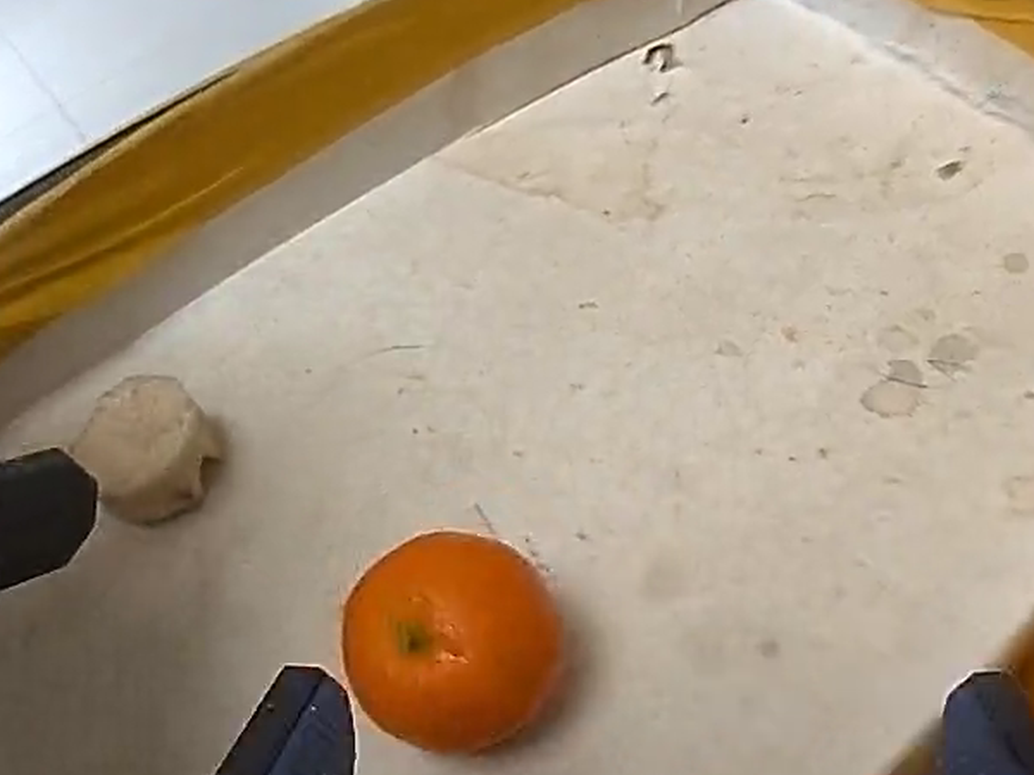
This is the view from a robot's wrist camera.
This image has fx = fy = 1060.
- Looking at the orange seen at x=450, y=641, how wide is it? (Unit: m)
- 0.037 metres
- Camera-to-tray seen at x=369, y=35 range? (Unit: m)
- 0.230 metres
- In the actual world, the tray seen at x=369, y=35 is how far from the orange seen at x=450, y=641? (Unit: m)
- 0.146 metres
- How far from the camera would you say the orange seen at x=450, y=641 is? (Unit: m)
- 0.158 metres
